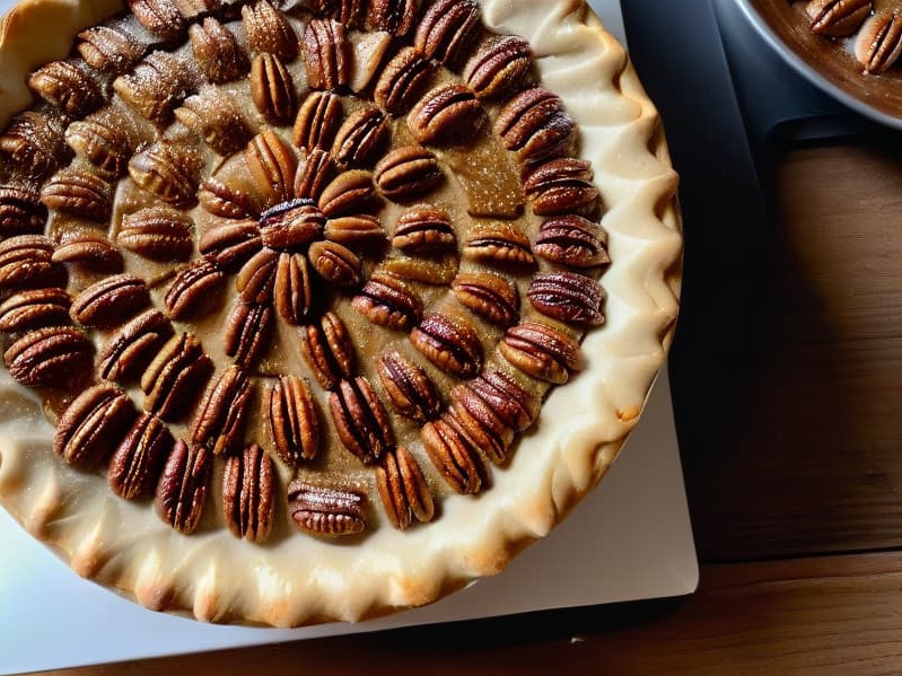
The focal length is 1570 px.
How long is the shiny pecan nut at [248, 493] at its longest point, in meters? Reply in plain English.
End to end, the shiny pecan nut at [248, 493] spans about 0.032 meters.
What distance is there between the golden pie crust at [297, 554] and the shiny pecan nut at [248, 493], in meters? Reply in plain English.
The golden pie crust at [297, 554] and the shiny pecan nut at [248, 493] are 0.026 meters apart.
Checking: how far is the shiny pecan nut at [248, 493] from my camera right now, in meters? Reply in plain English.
In this image, the depth of the shiny pecan nut at [248, 493] is roughly 0.518 meters.
